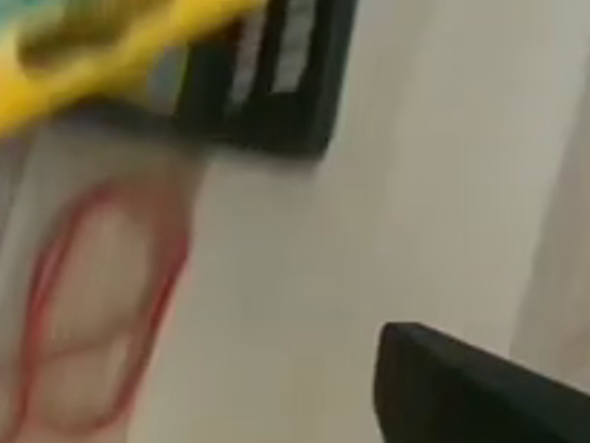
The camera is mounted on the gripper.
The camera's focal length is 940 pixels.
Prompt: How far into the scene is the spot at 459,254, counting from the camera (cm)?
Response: 25.5cm.

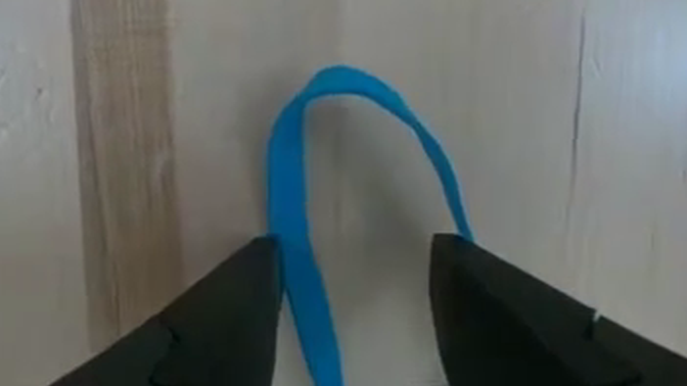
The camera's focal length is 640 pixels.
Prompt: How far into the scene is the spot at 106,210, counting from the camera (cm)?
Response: 10.0cm.

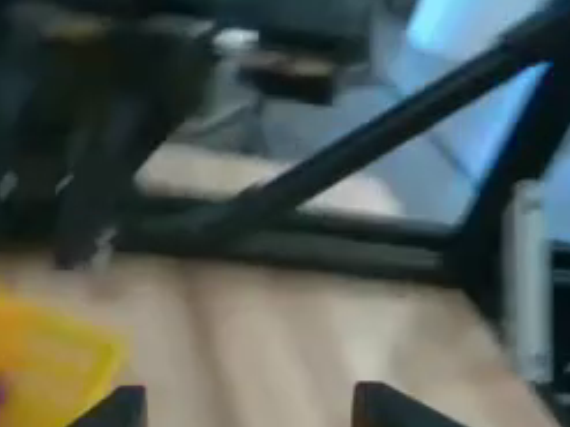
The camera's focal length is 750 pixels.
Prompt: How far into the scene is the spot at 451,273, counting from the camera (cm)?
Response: 64.2cm.

